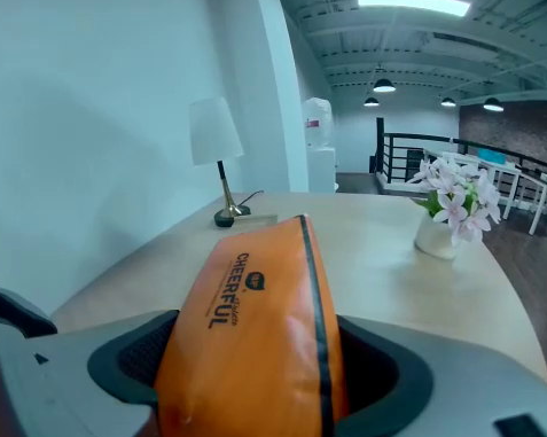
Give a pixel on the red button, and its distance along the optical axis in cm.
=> Not in this picture
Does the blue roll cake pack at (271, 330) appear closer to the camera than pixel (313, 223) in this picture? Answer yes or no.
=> Not in this picture
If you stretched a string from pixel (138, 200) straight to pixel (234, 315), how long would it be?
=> 60.2 cm
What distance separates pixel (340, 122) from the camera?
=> 469.1 cm
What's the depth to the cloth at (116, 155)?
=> Not found
